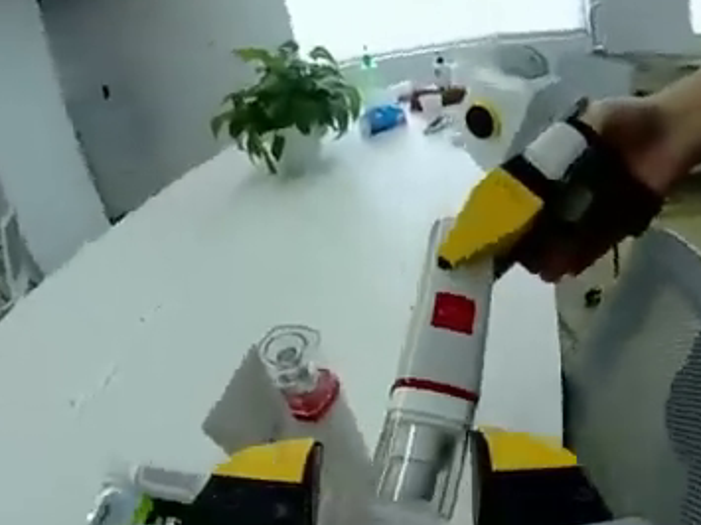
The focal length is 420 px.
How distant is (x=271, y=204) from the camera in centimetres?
95.0

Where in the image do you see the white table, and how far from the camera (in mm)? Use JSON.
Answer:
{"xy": [174, 302], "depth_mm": 664}

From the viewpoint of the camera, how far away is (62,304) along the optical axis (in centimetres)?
77.6

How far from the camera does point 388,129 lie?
1.29m

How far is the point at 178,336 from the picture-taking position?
578 mm

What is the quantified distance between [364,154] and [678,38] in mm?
2131

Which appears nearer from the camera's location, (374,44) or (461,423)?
(461,423)

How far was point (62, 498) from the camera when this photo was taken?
0.34 meters

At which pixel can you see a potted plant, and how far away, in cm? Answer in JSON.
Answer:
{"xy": [293, 101], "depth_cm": 96.0}

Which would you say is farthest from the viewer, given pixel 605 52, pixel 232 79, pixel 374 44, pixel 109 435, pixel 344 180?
pixel 232 79

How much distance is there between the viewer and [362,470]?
29.9 centimetres

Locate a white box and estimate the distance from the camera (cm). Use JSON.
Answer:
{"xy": [243, 405], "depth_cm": 20.0}

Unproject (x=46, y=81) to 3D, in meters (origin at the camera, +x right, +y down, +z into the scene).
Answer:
(-2.210, -1.240, 2.194)

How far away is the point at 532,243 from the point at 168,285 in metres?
0.68

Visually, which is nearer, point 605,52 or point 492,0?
point 605,52

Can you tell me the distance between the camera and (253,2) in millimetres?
2273

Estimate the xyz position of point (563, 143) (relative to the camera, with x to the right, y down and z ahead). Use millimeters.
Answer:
(98, -55, 169)

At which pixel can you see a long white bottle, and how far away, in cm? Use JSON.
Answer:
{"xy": [447, 332], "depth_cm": 13.7}

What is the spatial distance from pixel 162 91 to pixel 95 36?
0.93 metres

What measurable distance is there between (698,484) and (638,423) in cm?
8.2

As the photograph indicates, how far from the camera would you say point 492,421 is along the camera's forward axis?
34.5 cm
